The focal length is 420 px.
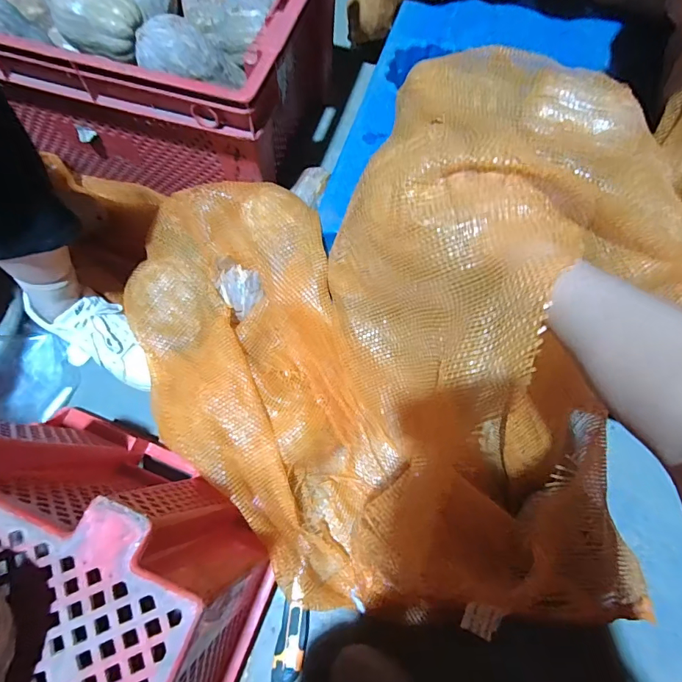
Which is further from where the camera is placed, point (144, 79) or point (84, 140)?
point (84, 140)

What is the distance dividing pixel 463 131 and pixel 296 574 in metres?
0.64

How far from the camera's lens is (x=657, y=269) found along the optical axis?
1.660 ft

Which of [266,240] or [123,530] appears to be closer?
[123,530]

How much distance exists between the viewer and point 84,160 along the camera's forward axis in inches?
30.16

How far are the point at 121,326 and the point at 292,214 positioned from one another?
0.33 metres

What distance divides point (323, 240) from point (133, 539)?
435 millimetres

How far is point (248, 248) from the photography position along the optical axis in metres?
0.64

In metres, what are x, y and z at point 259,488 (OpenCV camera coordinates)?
(-0.110, 0.198, 0.562)

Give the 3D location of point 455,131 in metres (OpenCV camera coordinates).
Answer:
(0.149, -0.273, 0.544)

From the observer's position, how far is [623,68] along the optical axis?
2.576ft

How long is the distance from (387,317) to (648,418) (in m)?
0.29

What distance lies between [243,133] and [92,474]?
0.47 metres

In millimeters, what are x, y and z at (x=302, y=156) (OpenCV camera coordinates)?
(-81, -386, 873)

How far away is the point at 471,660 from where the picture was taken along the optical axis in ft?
1.88

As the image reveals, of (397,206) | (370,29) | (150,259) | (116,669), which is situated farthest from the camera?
(370,29)

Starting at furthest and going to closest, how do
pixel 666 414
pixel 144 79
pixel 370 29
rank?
pixel 370 29, pixel 144 79, pixel 666 414

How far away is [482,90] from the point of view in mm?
539

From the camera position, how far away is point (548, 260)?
0.34 metres

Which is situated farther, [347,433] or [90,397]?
[90,397]

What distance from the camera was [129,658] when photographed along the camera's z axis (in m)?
0.31

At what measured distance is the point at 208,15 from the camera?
0.68 meters

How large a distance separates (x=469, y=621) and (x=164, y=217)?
681mm
